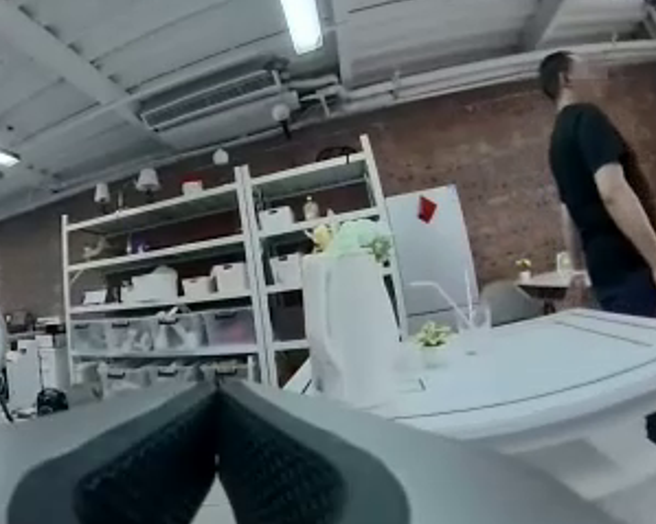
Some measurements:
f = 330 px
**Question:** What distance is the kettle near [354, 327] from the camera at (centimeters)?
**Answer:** Roughly 53.3 centimeters.

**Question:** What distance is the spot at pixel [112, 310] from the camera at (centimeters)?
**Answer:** Roughly 261.4 centimeters.

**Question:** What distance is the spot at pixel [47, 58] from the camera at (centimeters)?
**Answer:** Roughly 136.1 centimeters.

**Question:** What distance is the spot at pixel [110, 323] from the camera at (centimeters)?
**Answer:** Roughly 232.1 centimeters.

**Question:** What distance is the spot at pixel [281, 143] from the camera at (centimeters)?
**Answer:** Roughly 308.2 centimeters.

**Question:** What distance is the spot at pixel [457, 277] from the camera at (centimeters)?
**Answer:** Roughly 236.1 centimeters.

